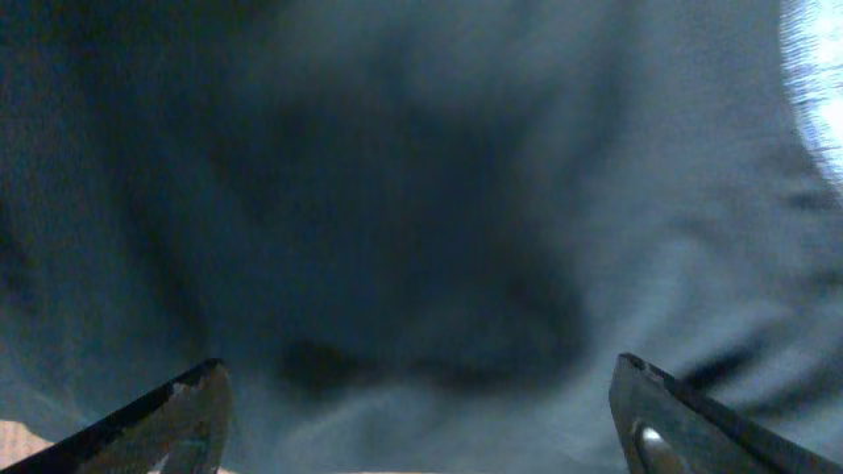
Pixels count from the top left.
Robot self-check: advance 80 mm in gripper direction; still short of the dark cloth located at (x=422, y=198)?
Nope
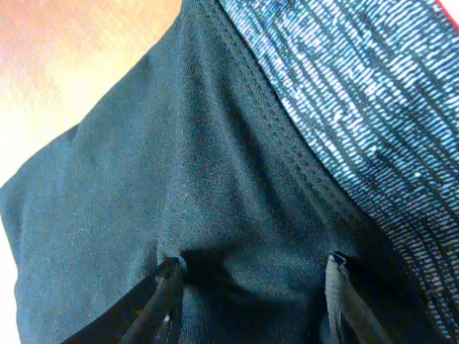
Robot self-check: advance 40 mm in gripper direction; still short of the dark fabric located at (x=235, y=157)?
Nope
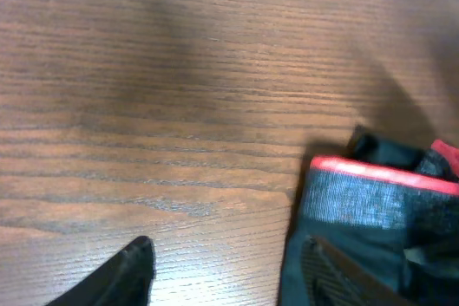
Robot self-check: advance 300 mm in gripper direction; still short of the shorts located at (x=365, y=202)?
Nope
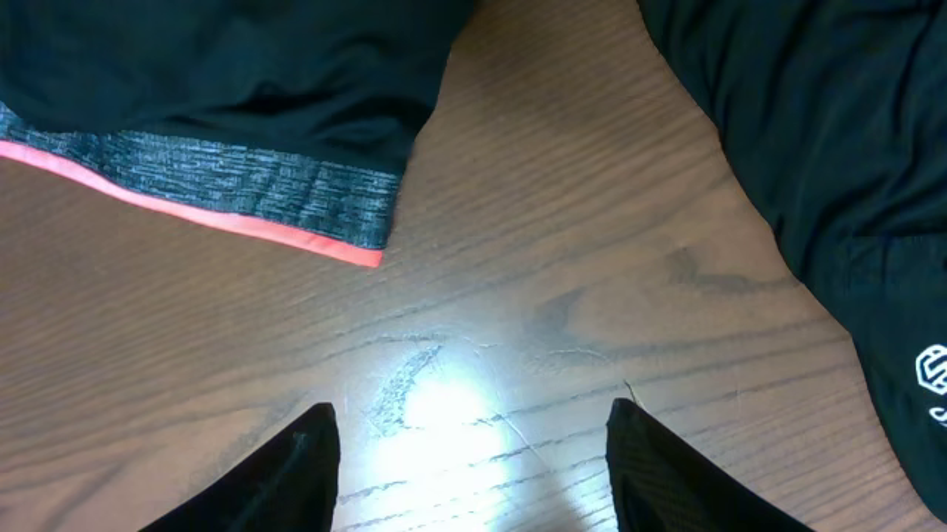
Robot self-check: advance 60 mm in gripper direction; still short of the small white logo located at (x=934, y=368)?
Yep
